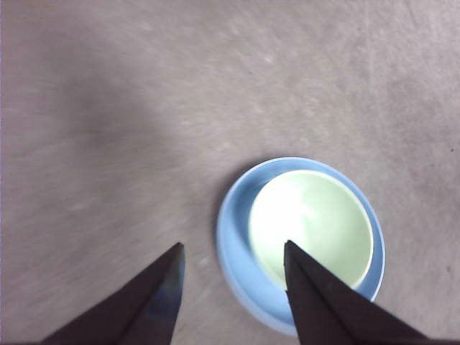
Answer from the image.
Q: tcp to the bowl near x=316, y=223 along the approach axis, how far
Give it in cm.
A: Approximately 25.1 cm
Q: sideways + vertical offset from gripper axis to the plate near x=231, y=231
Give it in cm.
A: 0.6 cm left and 12.0 cm down
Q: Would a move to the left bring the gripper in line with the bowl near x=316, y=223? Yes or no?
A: No
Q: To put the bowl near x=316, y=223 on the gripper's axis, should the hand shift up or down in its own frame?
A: Down
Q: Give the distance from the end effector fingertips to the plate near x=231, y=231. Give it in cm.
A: Approximately 24.8 cm
